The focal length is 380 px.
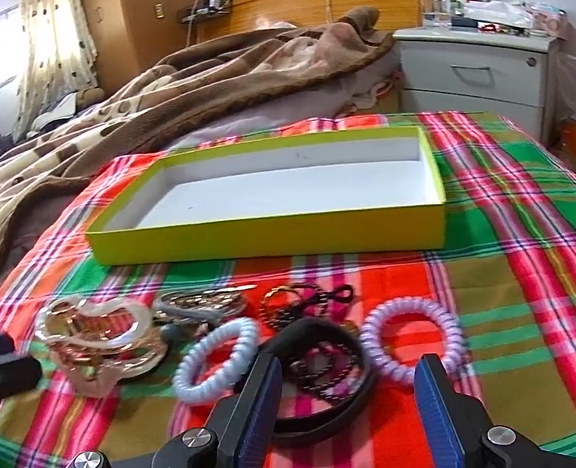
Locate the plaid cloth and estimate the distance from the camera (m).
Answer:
(563, 288), 0.178 m

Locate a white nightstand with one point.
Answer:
(477, 73)

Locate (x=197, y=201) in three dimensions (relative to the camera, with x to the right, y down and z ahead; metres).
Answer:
(-0.087, -0.032, 0.355)

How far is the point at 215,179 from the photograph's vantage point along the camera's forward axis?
39.6cm

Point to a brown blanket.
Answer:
[134,116]

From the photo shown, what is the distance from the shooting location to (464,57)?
78.5 cm

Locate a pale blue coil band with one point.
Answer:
[216,362]

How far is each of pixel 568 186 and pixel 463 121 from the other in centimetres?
18.6

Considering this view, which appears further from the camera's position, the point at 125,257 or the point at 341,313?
the point at 125,257

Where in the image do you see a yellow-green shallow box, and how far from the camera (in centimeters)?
(262, 233), 25.1 centimeters

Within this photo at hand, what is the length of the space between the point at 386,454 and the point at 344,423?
2.2 centimetres

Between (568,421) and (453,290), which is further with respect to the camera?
(453,290)

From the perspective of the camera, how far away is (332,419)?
0.459 feet

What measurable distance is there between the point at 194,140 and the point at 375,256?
0.523m

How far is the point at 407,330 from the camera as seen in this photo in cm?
18.3

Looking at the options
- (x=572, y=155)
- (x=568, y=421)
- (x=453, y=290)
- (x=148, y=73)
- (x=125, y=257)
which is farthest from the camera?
(x=148, y=73)

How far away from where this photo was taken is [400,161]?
347 mm

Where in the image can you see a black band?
(330, 398)

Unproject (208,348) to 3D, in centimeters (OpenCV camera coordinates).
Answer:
(-4.4, 6.0, 19.3)

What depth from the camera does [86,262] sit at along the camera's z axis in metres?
0.314

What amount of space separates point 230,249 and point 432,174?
15.9 centimetres

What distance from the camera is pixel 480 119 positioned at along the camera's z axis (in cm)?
41.6

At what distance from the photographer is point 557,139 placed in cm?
89.3
